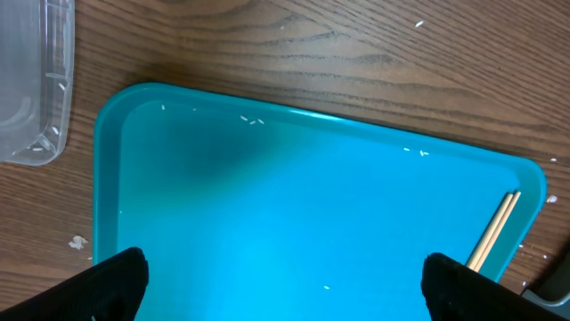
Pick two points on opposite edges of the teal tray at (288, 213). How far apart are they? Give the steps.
Physical size: about 41.8 cm
Edge pixels: (93, 202), (542, 202)
Apparent size = 542 - 93 = 449 px
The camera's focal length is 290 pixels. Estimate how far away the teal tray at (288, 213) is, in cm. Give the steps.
Distance from the camera = focal length * physical size / apparent size = 290 * 41.8 / 449 = 27.0 cm
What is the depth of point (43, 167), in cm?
23.7
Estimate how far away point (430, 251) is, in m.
0.31
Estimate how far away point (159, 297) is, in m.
0.29
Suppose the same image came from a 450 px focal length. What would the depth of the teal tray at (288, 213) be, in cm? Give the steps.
Distance from the camera = focal length * physical size / apparent size = 450 * 41.8 / 449 = 41.9 cm
